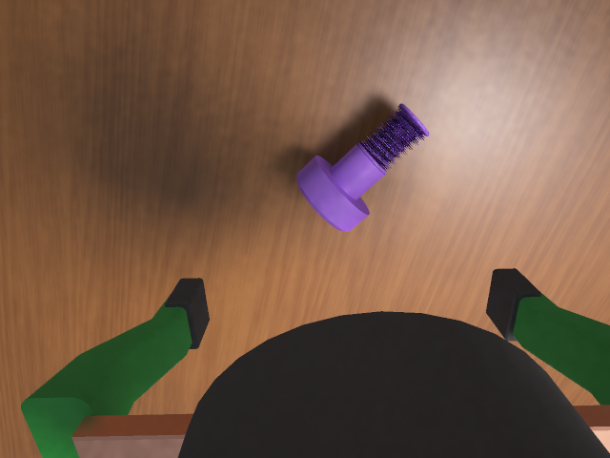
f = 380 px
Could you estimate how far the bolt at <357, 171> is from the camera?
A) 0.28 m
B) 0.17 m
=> B)
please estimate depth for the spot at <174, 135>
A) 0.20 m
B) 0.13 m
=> A)
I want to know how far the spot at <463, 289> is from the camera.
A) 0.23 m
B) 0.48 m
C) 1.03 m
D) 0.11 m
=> A)
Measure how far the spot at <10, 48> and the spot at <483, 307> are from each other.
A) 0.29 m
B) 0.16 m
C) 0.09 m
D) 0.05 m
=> A)
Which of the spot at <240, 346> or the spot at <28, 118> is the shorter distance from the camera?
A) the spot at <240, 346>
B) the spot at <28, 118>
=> B)
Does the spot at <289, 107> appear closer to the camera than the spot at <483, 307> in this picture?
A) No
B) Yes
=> B)
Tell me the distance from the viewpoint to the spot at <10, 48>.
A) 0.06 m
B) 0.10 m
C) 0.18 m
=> C)
